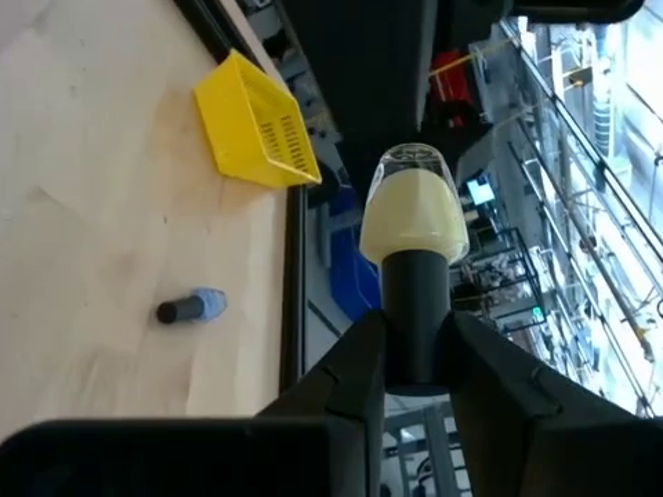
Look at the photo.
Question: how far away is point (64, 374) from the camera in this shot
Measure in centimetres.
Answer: 22.8 centimetres

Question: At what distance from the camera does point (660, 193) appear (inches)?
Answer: 149.4 inches

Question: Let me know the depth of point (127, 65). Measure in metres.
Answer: 0.360 metres

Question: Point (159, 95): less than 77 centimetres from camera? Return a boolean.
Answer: True

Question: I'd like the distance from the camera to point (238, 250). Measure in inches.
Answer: 16.7 inches

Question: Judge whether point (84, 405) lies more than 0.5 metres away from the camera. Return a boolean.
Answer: False

